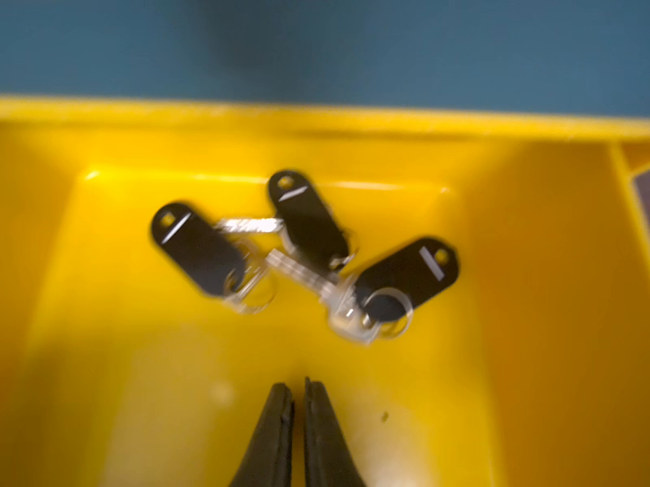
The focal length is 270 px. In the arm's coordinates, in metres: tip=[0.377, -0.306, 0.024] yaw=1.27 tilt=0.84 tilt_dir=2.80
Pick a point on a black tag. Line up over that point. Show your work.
Black tag: pixel (186, 237)
Going straight down, the gripper lands at: (296, 393)
Gap right in the image ~ -0.047 m
Gap up in the image ~ 0.058 m
Image right, in the arm's axes = (cos(yaw), sin(yaw)) = (cos(1.27), sin(1.27)) = (0.296, 0.955)
Image up, in the arm's axes = (-sin(yaw), cos(yaw)) = (-0.955, 0.296)
Move = gap right * image right + gap up * image up = -0.047 * (0.296, 0.955) + 0.058 * (-0.955, 0.296) = (-0.069, -0.028) m
New position = tip + move = (0.377, -0.306) + (-0.069, -0.028) = (0.308, -0.334) m
Distance to move = sqrt((-0.069)**2 + (-0.028)**2) = 0.074 m
Lined up before moving (within 0.02 m)? 0.074 >= 0.02, so no
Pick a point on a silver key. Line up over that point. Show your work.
Silver key: pixel (352, 325)
Going straight down, the gripper lands at: (296, 393)
Gap right in the image ~ 0.022 m
Gap up in the image ~ 0.024 m
Image right, in the arm's axes = (cos(yaw), sin(yaw)) = (cos(1.27), sin(1.27)) = (0.296, 0.955)
Image up, in the arm's axes = (-sin(yaw), cos(yaw)) = (-0.955, 0.296)
Move = gap right * image right + gap up * image up = 0.022 * (0.296, 0.955) + 0.024 * (-0.955, 0.296) = (-0.016, 0.028) m
New position = tip + move = (0.377, -0.306) + (-0.016, 0.028) = (0.361, -0.278) m
Distance to move = sqrt((-0.016)**2 + 0.028**2) = 0.032 m
Lined up before moving (within 0.02 m)? 0.032 >= 0.02, so no
